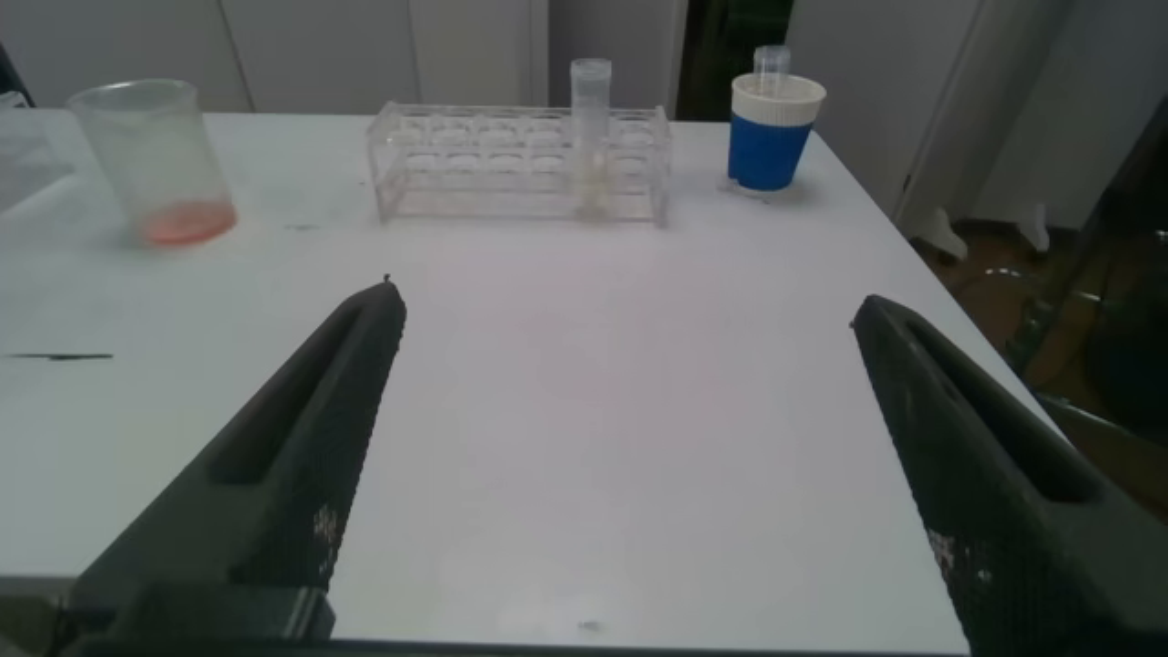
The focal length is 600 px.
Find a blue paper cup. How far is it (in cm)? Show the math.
Pixel: (772, 119)
Endpoints: (730, 130), (808, 135)
Size in pixels = sqrt((808 - 730)^2 + (135 - 130)^2) = 78 px
Physical size: about 6.5 cm
Distance from the camera = focal length * physical size / size in pixels = 600 * 6.5 / 78 = 50.0 cm
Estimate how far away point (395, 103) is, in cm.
50.4
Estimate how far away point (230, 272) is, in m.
0.432
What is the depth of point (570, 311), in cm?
40.3
